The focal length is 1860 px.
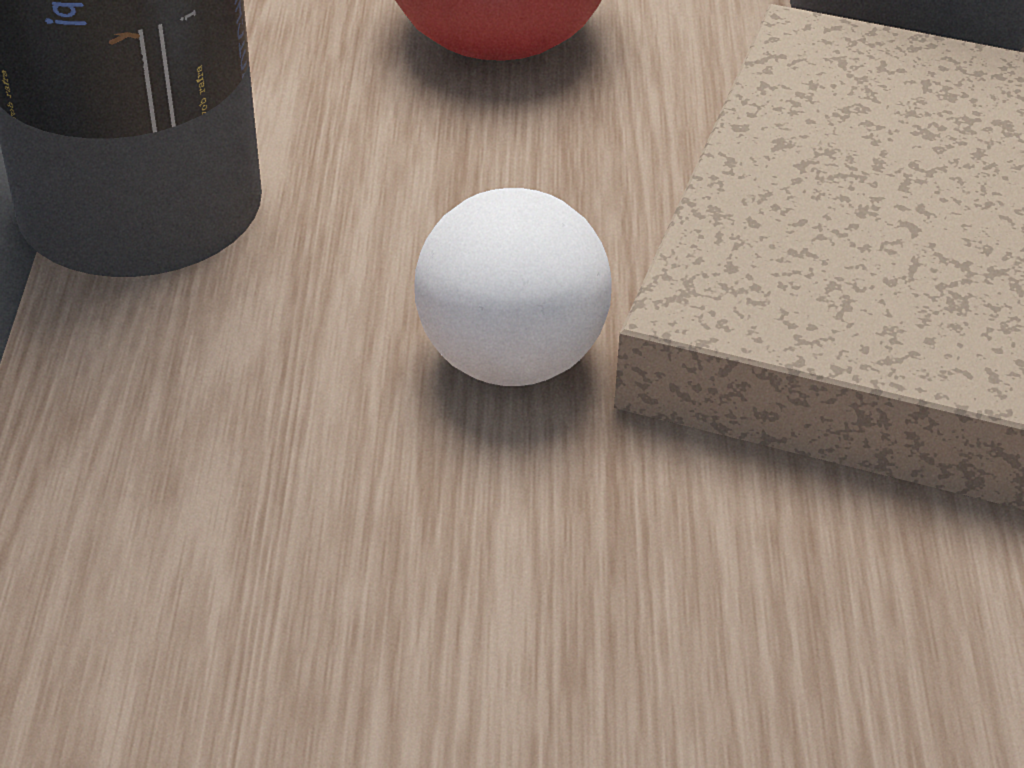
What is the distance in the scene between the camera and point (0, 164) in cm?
47.1

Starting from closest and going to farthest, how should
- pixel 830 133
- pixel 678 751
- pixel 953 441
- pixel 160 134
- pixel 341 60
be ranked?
pixel 678 751, pixel 953 441, pixel 160 134, pixel 830 133, pixel 341 60

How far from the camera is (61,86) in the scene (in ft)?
1.32

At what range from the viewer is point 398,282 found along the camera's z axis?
0.44 metres

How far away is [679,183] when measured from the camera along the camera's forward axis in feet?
1.53

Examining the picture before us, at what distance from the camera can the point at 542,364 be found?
1.290 feet

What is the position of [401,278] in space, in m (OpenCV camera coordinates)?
(-0.026, -0.025, 0.439)

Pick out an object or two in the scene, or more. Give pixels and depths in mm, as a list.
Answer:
- ball [513, 286]: 383 mm

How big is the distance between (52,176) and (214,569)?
0.11 meters

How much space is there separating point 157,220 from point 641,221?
11.7 cm

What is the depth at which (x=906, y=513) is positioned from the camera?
1.271 feet

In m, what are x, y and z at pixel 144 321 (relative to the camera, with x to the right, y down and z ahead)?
(-0.084, -0.014, 0.427)

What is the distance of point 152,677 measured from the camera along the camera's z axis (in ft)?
1.16

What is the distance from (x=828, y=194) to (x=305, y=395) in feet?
0.42

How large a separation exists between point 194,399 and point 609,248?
0.11m

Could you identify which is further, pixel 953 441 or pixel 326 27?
pixel 326 27

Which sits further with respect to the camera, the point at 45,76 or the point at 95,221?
the point at 95,221

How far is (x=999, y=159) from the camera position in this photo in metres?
0.44
